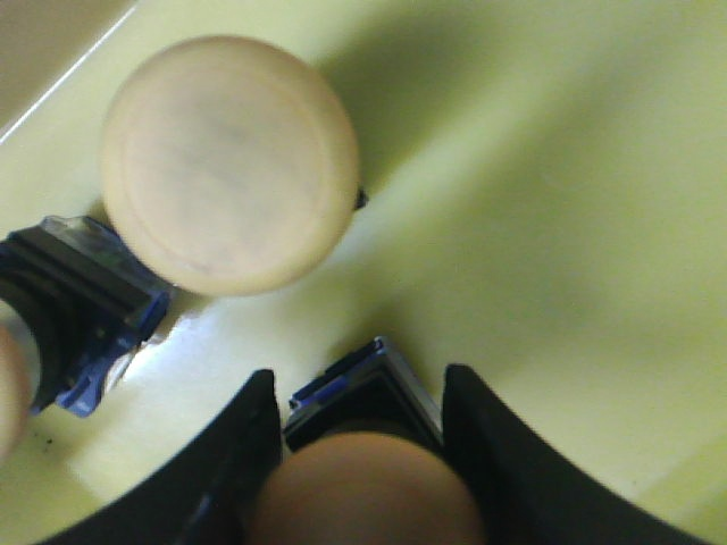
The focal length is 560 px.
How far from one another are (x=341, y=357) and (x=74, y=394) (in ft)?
0.24

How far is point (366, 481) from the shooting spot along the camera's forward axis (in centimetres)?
7.8

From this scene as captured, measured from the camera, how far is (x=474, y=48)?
15.4cm

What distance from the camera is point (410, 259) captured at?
16.4 cm

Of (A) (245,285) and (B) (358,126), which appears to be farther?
(B) (358,126)

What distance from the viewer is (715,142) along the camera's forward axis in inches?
6.14

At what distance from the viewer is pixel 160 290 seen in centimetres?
14.6

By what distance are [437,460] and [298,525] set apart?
2.3 centimetres

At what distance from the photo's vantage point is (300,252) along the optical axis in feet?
0.28

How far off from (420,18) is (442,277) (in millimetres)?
72

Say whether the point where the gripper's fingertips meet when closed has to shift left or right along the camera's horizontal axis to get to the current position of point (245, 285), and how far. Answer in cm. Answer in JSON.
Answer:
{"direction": "left", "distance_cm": 2.1}

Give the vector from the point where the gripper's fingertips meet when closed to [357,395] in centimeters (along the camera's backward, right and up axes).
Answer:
(-1.4, -0.4, 0.0)

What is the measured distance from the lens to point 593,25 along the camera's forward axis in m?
0.15

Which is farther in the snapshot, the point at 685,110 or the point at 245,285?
the point at 685,110

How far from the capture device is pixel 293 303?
16.7cm

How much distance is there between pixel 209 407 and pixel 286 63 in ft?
0.40

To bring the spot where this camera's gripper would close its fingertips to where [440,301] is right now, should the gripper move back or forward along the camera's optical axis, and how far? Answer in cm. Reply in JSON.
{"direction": "forward", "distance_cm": 4.9}

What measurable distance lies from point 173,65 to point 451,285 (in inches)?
4.16

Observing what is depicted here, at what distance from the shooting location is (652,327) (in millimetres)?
165

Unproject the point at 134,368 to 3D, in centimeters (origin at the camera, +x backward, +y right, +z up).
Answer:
(-17.1, -6.9, -3.3)

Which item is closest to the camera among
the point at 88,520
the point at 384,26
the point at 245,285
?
the point at 88,520

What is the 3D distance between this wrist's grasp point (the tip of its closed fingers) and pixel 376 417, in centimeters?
1.2

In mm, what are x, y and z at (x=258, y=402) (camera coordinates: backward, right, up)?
(-96, -17, -25)

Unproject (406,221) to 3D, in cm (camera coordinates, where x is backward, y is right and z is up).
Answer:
(-16.2, 1.3, 1.1)

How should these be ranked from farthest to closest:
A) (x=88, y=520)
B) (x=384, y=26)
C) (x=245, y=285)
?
(x=384, y=26) > (x=245, y=285) > (x=88, y=520)
